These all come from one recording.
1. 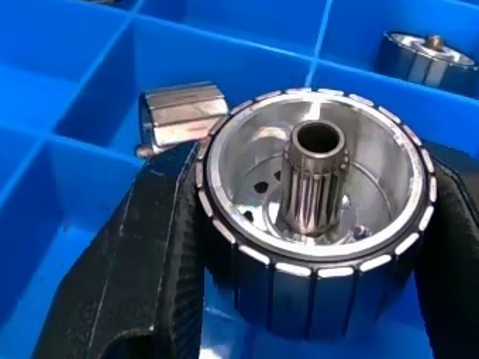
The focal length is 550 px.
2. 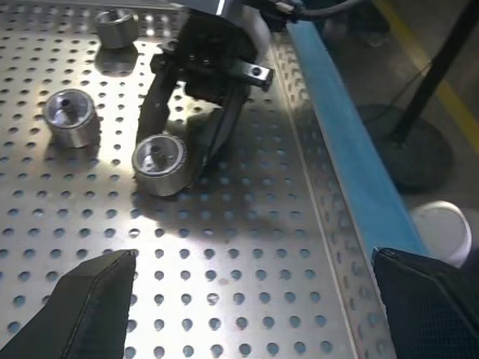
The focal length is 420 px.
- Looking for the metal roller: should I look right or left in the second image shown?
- Left
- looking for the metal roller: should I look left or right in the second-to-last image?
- Right
